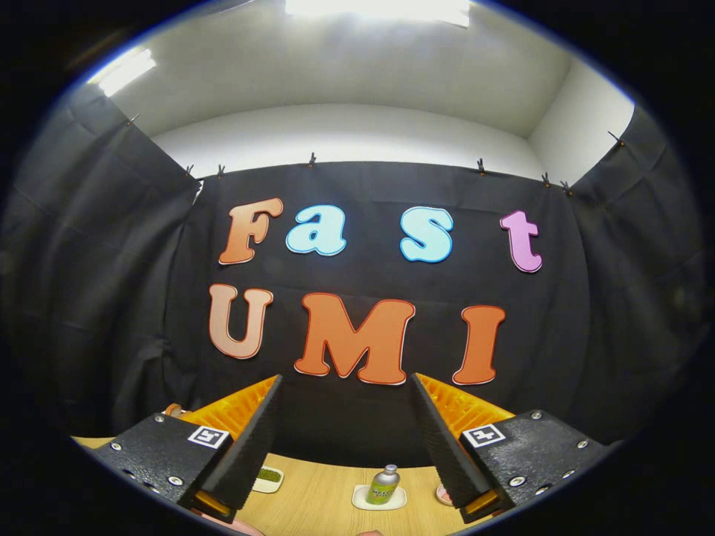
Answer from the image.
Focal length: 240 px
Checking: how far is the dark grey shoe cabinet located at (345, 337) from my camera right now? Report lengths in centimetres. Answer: I don't see the dark grey shoe cabinet anywhere in the frame.
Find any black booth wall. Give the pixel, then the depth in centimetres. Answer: (344, 298), 77.9cm
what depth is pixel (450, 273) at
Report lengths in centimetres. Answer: approx. 77.2cm
